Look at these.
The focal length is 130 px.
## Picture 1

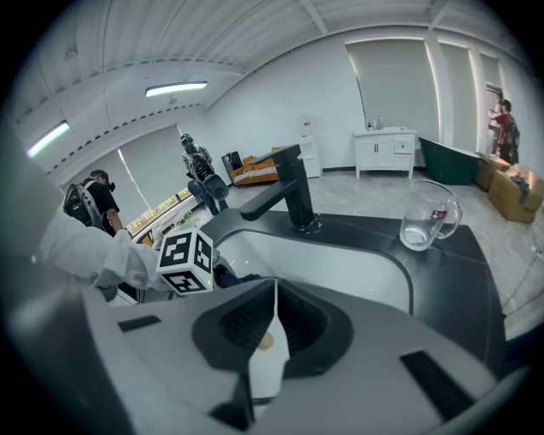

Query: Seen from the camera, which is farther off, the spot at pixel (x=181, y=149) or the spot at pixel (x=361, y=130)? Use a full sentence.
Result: Comparing how far the spot at pixel (x=181, y=149) and the spot at pixel (x=361, y=130) are from the camera, the farther is the spot at pixel (x=181, y=149).
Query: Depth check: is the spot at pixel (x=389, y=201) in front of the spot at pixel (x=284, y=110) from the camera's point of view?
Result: Yes
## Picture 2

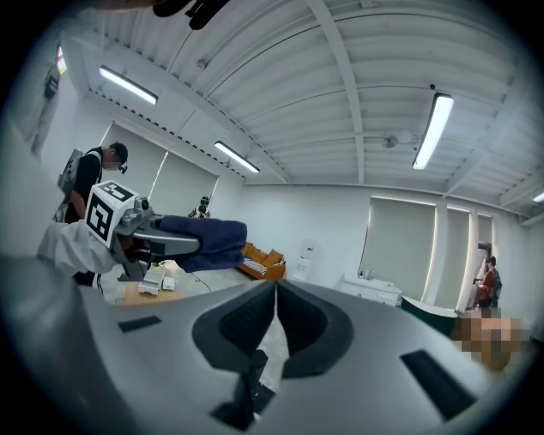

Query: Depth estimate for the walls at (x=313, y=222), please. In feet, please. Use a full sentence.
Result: From the lens, the walls at (x=313, y=222) is about 9.8 feet away.
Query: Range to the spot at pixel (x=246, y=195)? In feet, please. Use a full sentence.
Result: Seen from the camera, the spot at pixel (x=246, y=195) lies at a depth of 14.8 feet.
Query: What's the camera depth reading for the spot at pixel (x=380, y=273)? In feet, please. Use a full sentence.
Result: From the lens, the spot at pixel (x=380, y=273) is about 6.5 feet away.
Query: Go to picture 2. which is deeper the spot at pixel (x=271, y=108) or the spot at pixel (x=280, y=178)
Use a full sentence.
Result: Between the spot at pixel (x=271, y=108) and the spot at pixel (x=280, y=178), the greater distance from the camera belongs to the spot at pixel (x=280, y=178).
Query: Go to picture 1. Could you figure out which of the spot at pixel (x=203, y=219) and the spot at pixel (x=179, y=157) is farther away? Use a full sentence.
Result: Of the spot at pixel (x=203, y=219) and the spot at pixel (x=179, y=157), the one with the larger depth is the spot at pixel (x=179, y=157).
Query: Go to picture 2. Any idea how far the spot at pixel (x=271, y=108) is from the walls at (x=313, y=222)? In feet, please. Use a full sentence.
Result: The distance of the spot at pixel (x=271, y=108) from the walls at (x=313, y=222) is about 8.0 feet.
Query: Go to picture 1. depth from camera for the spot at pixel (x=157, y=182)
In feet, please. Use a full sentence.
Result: The estimated depth of the spot at pixel (x=157, y=182) from the camera is 9.1 feet.
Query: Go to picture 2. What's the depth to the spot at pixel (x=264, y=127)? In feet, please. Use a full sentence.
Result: Looking through the camera, the spot at pixel (x=264, y=127) is about 6.3 feet away.
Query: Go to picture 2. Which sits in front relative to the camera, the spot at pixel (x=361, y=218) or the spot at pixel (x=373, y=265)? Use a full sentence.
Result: For the spot at pixel (x=361, y=218) versus the spot at pixel (x=373, y=265), closer to the camera is the spot at pixel (x=373, y=265).
